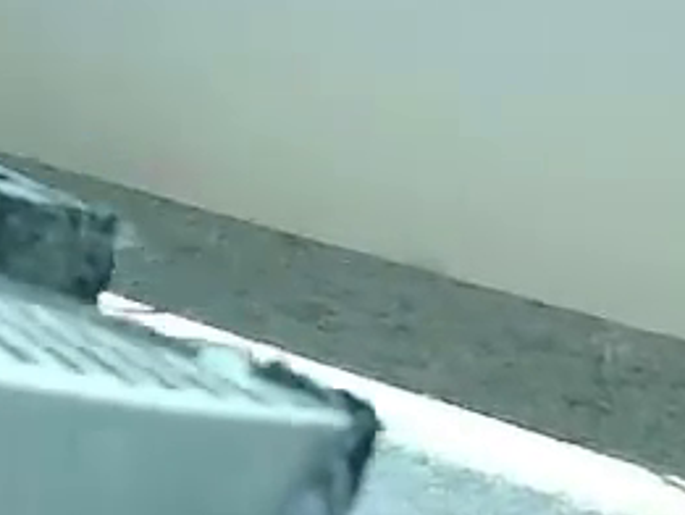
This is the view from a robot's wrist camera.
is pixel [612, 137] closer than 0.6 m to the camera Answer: Yes.
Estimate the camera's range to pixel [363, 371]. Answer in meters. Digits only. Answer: 0.434
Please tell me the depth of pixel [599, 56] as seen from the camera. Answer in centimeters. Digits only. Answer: 46.4
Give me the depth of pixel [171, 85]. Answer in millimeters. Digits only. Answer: 549
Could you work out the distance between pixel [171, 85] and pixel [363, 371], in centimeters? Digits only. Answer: 18.8
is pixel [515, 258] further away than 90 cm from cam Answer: No.
